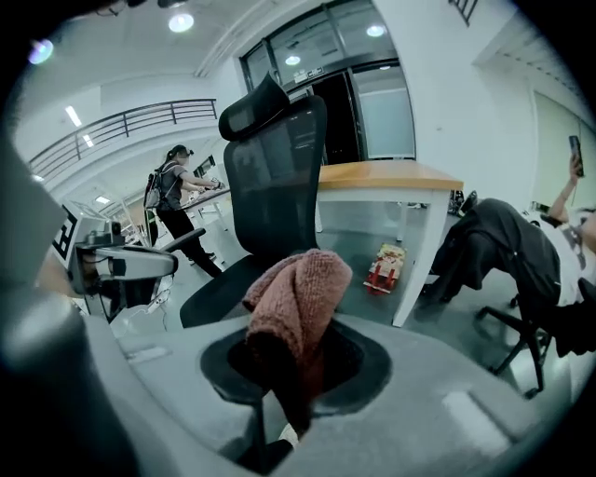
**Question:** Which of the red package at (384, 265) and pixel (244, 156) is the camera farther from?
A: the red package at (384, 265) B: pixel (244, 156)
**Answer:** A

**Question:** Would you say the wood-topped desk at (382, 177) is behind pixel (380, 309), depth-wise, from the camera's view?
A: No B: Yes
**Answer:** A

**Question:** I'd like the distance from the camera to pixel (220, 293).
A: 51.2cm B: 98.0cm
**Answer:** A

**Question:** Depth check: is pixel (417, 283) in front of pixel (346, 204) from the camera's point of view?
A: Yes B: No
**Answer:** A

